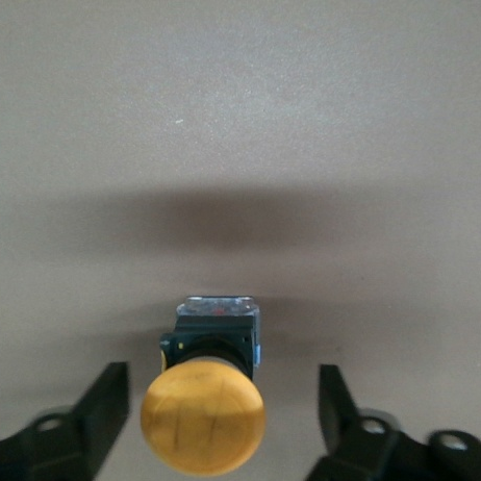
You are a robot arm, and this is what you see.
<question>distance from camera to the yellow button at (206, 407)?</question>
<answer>0.122 metres</answer>
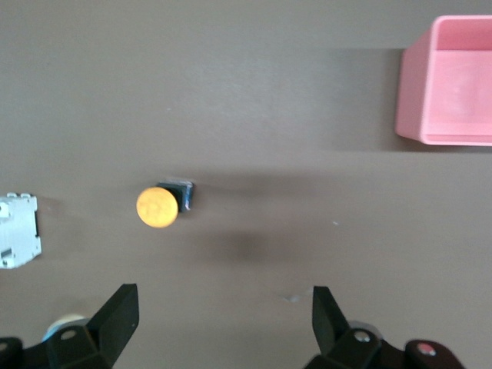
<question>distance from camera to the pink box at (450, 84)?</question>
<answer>0.326 metres</answer>
